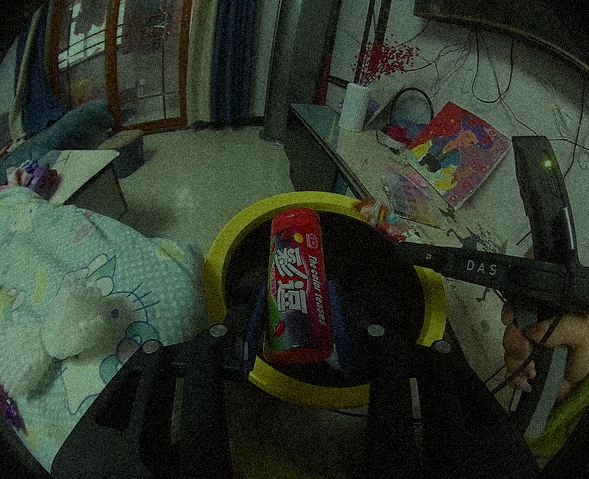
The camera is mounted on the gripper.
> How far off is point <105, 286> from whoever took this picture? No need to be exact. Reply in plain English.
Maybe 12 centimetres.
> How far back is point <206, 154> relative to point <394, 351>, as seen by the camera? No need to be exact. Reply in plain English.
Just about 134 centimetres.
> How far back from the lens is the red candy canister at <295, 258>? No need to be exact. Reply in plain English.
It's roughly 12 centimetres from the lens.
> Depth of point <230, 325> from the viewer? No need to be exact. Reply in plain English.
Somewhere near 8 centimetres.
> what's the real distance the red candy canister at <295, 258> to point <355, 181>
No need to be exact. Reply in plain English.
They're about 48 centimetres apart.
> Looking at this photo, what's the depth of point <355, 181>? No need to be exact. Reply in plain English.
The depth is 54 centimetres.
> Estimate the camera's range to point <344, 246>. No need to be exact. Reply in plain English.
That's 34 centimetres.
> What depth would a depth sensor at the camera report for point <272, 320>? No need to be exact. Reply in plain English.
Depth: 10 centimetres.
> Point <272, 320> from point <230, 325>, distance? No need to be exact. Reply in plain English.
Approximately 2 centimetres.
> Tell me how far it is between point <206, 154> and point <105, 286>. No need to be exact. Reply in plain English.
About 149 centimetres, straight-line.
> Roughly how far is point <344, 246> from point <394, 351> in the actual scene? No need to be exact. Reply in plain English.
Straight line: 29 centimetres.
